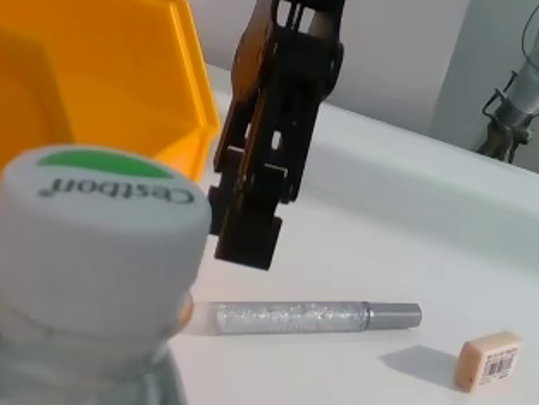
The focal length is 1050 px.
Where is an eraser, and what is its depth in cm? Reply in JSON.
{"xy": [488, 361], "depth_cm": 48.3}
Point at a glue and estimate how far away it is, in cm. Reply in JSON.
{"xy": [312, 316], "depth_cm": 49.0}
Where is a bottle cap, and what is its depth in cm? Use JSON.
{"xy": [95, 230], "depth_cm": 14.6}
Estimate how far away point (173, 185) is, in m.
0.17
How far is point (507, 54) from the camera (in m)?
2.39
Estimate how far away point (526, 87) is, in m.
1.98
